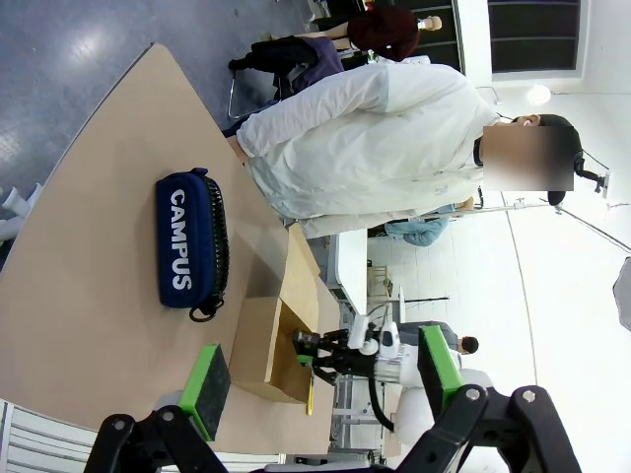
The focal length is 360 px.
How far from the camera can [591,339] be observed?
11.195 feet

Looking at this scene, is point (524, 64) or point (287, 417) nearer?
point (287, 417)

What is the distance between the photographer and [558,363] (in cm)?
348.7

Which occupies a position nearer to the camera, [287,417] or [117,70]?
[287,417]

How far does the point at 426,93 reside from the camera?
0.800 meters

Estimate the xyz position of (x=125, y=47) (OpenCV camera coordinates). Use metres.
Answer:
(-0.955, -0.974, 1.435)

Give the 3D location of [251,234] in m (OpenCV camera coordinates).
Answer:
(-0.146, -0.018, 0.810)

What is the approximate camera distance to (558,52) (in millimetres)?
3964

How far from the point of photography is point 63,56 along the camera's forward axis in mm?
1086

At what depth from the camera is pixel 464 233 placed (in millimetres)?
4607

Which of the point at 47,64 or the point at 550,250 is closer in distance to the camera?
the point at 47,64

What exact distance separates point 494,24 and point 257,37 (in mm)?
3375

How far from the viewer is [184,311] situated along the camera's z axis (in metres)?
0.560

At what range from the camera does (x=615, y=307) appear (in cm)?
339.3

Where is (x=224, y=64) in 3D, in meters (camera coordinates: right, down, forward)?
(-0.668, -1.294, 2.340)

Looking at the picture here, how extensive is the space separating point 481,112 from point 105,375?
0.974 meters

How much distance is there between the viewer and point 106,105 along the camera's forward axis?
41.7cm

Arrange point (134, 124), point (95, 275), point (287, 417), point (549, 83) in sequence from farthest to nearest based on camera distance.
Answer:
point (549, 83), point (287, 417), point (134, 124), point (95, 275)

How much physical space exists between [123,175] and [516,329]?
4.549 meters

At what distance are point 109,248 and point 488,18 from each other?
5240mm

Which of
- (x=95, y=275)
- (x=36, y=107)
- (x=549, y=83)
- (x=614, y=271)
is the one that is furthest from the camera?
(x=549, y=83)

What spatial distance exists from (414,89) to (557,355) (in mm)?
4244

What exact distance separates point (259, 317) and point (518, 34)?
5.386 metres
